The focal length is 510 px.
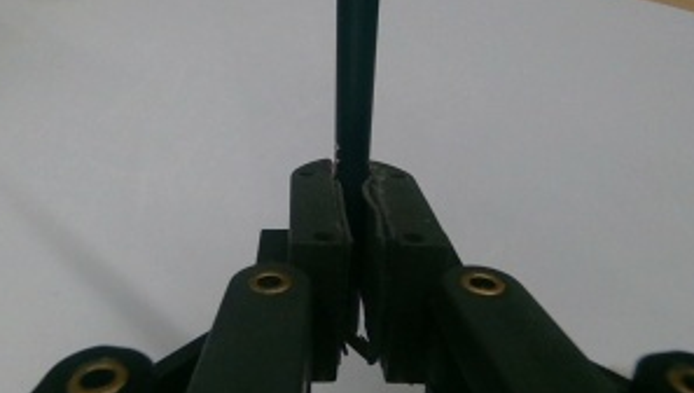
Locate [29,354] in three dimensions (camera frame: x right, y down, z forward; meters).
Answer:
(-0.083, 0.041, 0.125)

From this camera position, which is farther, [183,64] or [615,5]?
[615,5]

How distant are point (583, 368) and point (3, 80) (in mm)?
249

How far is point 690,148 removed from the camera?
212 mm

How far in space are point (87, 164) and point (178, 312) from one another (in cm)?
7.7

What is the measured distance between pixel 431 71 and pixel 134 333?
17.5 centimetres

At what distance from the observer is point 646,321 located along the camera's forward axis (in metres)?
0.15

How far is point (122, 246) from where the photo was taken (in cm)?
15.3

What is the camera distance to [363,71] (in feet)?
0.26

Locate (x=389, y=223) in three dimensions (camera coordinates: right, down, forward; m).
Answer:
(0.006, 0.004, 0.074)

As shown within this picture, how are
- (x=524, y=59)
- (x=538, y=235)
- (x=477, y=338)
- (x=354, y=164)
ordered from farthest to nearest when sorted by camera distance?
(x=524, y=59) → (x=538, y=235) → (x=354, y=164) → (x=477, y=338)

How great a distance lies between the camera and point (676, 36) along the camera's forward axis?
28.6 cm

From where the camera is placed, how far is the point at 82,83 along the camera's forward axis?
217 millimetres

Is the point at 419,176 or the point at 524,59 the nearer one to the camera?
the point at 419,176

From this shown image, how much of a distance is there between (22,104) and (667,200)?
0.831ft

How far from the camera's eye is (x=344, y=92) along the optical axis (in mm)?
81

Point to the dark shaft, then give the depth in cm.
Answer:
(356,43), 7.8 cm

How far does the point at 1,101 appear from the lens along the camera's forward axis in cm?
20.2
